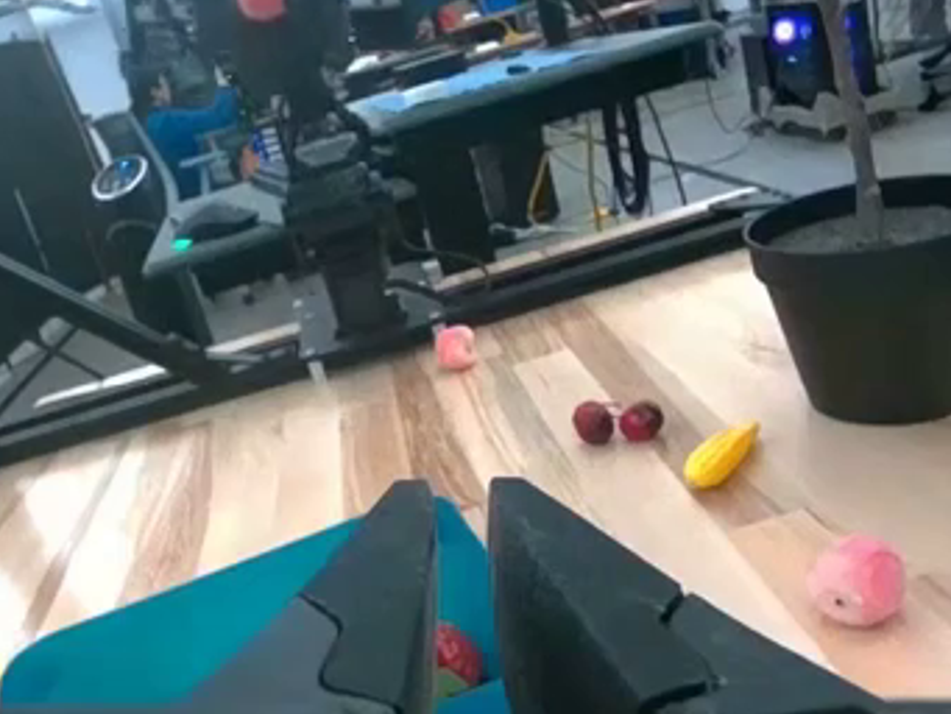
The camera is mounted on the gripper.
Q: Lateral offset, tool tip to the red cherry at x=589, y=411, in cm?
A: right by 11.2 cm
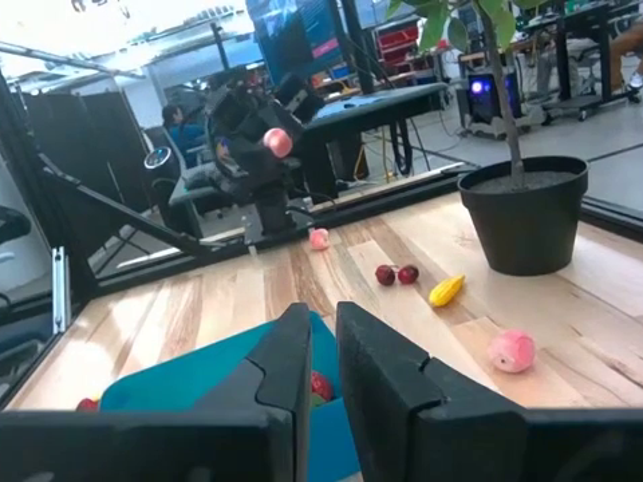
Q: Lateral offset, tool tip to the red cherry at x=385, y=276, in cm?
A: right by 11.1 cm
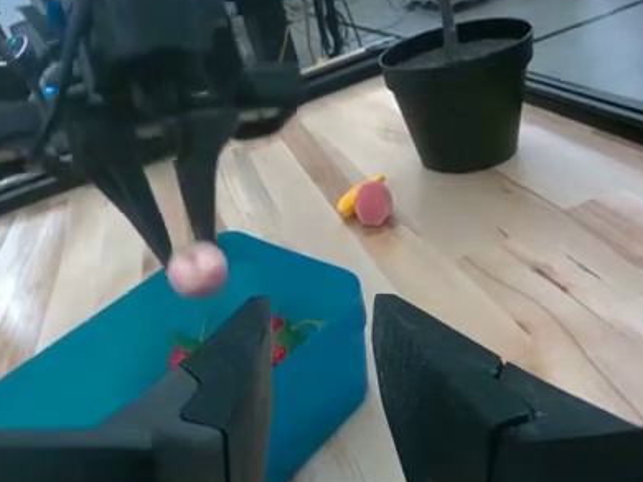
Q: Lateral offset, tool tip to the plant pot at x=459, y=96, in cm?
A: right by 13.2 cm
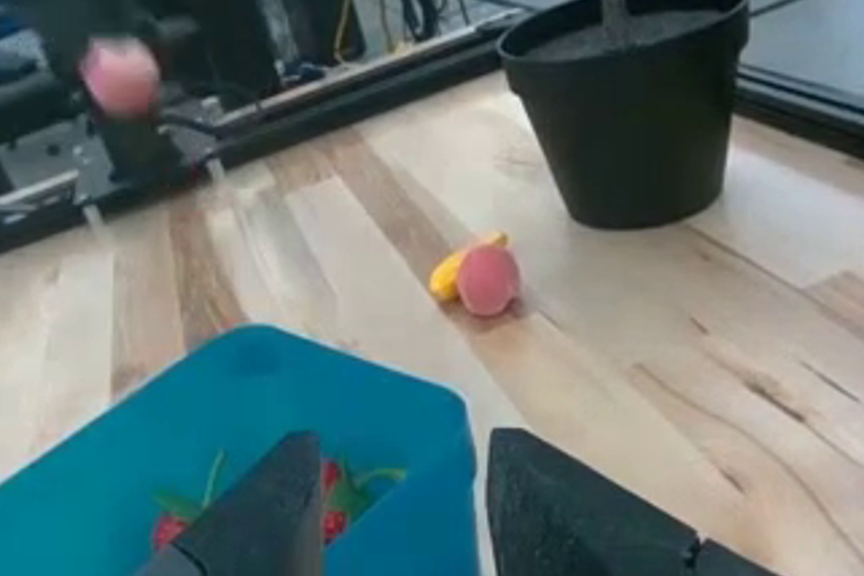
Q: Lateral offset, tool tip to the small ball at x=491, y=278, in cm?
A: right by 6.9 cm
